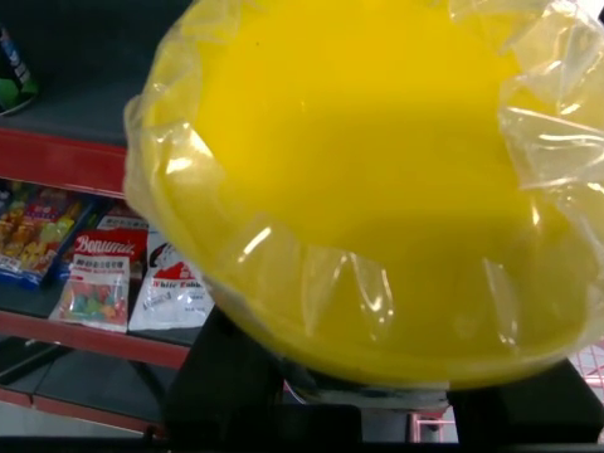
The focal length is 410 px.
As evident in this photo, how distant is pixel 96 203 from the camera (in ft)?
2.573

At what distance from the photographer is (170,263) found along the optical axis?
27.02 inches

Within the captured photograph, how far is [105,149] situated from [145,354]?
451 millimetres

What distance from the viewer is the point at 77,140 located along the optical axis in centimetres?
31.4

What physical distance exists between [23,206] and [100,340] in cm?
30.0

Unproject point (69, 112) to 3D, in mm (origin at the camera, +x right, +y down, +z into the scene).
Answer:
(-183, -90, 335)

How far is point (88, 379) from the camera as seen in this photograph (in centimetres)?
99.9

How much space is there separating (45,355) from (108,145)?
92.6cm

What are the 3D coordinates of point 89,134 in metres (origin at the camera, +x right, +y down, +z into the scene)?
(-0.159, -0.069, 0.317)

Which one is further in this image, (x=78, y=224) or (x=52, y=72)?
(x=78, y=224)

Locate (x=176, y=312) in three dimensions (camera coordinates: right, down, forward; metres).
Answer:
(-0.197, 0.136, 0.659)

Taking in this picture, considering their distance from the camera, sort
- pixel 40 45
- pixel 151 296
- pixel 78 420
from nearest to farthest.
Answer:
pixel 40 45, pixel 151 296, pixel 78 420

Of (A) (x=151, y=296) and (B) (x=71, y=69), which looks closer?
(B) (x=71, y=69)

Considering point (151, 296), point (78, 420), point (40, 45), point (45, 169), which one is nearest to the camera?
point (45, 169)

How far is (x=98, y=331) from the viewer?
662mm

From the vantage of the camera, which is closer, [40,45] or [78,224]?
[40,45]

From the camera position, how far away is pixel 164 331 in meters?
0.654

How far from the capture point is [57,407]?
985 millimetres

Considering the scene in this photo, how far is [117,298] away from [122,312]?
0.024m

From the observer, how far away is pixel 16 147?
1.065 feet

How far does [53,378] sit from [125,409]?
0.653 feet

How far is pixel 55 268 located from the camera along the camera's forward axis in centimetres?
71.4

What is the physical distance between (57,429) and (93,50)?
3.172 ft
